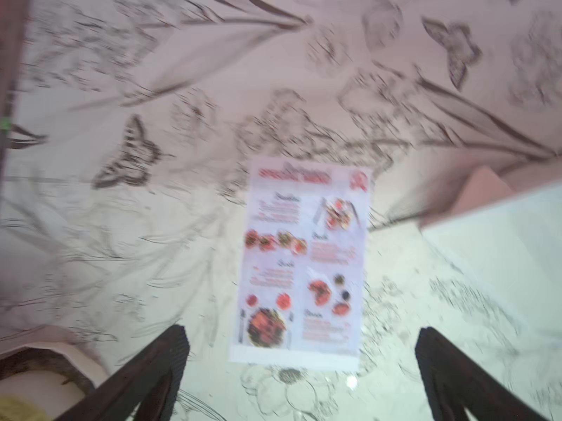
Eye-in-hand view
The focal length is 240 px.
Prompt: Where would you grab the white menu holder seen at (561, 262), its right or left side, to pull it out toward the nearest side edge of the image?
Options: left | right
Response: right

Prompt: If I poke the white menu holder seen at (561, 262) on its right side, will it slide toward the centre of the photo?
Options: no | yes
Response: yes

